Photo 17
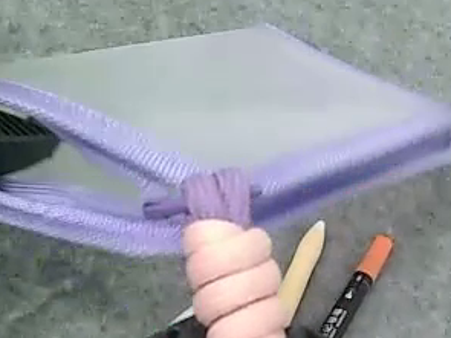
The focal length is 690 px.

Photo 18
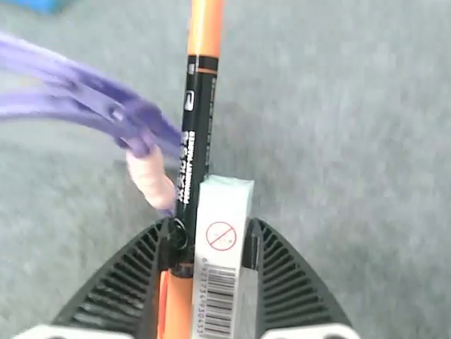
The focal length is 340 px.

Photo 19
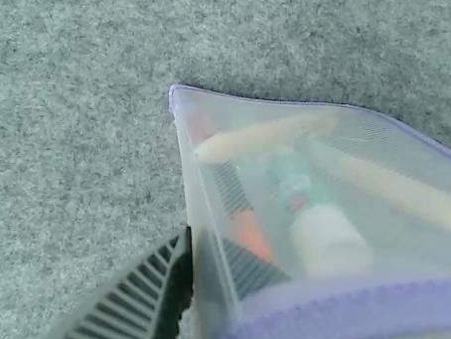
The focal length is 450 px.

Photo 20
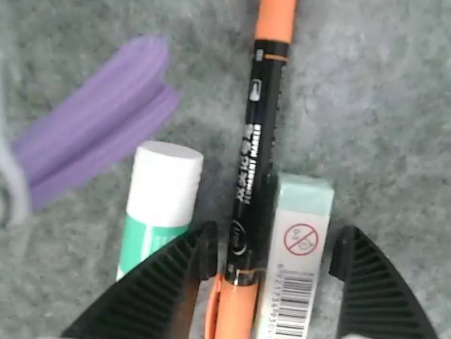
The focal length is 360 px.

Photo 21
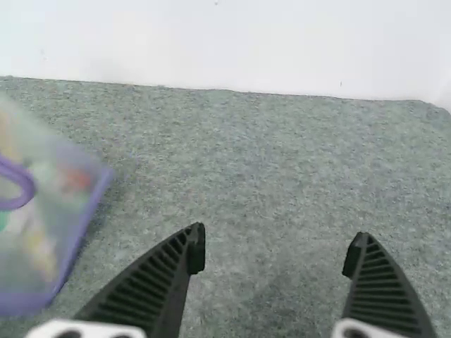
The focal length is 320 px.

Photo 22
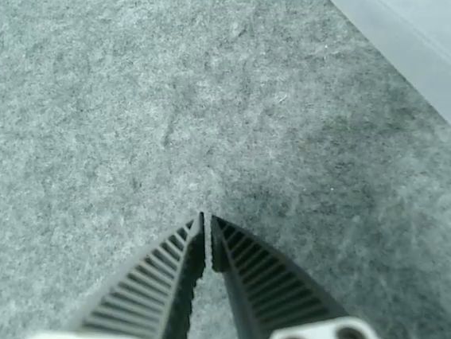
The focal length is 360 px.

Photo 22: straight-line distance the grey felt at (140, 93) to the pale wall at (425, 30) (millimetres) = 140
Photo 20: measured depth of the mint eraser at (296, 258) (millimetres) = 108
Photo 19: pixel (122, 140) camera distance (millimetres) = 263
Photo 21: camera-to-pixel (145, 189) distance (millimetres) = 349
